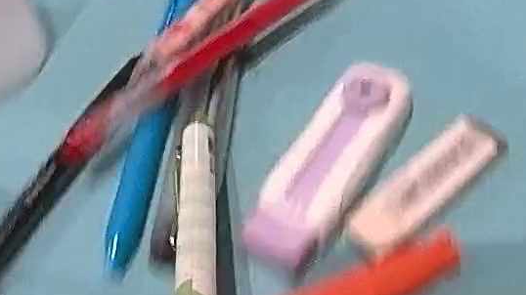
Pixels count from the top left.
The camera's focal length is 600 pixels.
**Question:** Knock the white eraser into the purple correction tape: which way does the purple correction tape go on camera, left or right? Answer in JSON.
**Answer:** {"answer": "left"}

**Question:** If I push the white eraser from its left side, will it move away from the centre or toward the centre of the photo? Answer in JSON.
**Answer:** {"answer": "away from the centre"}

